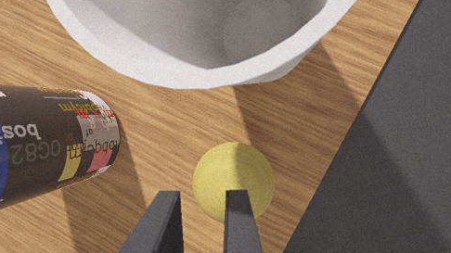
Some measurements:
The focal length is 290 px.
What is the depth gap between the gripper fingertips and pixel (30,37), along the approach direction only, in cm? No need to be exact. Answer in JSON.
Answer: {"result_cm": 10}
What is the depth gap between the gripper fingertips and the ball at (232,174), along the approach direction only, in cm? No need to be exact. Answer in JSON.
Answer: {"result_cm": 3}
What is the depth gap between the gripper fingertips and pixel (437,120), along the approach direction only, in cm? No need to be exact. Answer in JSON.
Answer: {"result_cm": 5}
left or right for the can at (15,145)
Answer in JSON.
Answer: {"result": "left"}
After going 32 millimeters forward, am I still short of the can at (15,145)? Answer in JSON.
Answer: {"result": false}
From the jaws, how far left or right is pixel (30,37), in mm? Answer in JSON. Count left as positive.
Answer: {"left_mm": 115}
